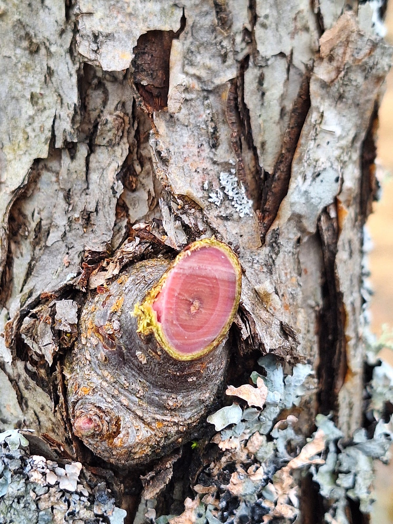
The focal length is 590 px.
> Estimate how far from the lens the point at 152,184 is. (in cm) Number only.
12.8
> Where along the depth axis is the pink cut wood surface at 196,300, counting from the camera? (in cm) Number only.
10.0
> For this image, determine the depth of the white branching lichen at 231,193. (in cm) Number only.
11.9
> How far away does the point at 325,202 sit from the point where this was shot? (in cm) Number only.
12.3
